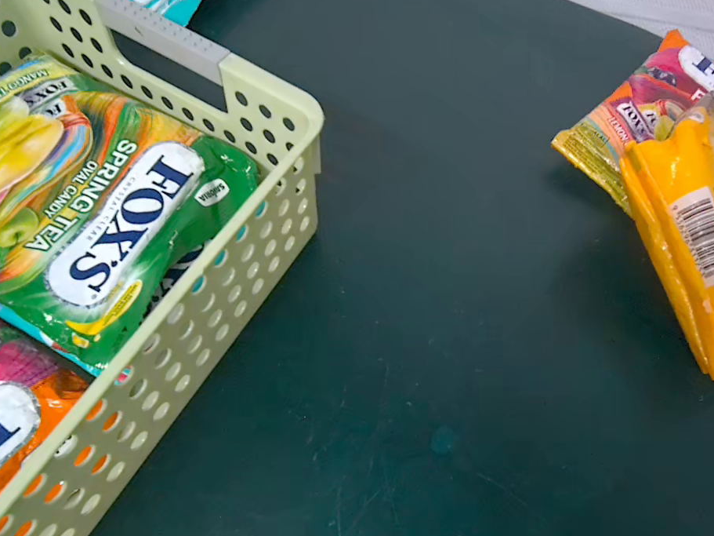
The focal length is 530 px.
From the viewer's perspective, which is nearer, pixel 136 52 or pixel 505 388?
pixel 505 388

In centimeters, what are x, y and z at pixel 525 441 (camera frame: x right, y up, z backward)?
(9.5, -9.0, -27.6)

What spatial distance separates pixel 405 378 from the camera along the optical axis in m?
0.295

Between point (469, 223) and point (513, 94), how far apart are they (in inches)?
5.05

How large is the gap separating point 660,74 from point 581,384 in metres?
0.233

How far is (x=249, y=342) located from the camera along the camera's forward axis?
30.5 cm

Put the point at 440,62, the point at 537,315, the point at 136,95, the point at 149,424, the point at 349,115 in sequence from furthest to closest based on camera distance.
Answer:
the point at 440,62 > the point at 349,115 > the point at 136,95 > the point at 537,315 > the point at 149,424

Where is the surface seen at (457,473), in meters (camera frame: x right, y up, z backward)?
(0.055, -0.102, -0.267)

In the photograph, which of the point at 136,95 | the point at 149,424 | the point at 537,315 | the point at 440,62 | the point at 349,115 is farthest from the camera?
the point at 440,62

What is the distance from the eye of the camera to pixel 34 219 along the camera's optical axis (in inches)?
11.46

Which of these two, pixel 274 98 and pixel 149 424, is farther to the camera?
pixel 274 98

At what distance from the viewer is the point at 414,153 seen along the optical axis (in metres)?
0.383

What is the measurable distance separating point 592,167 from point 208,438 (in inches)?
11.33

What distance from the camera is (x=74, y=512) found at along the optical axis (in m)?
0.227

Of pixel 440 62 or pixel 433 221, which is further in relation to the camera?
pixel 440 62

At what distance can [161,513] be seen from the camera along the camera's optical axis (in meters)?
0.258

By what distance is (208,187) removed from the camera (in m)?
0.305

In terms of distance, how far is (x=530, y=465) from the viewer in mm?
269

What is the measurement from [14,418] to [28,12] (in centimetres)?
22.4

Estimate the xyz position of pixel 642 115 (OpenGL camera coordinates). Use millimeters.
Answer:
(202, 99, -360)

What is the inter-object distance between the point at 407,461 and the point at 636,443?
13.1 cm

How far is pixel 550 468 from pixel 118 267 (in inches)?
9.60

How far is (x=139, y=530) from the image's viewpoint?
25.4 cm
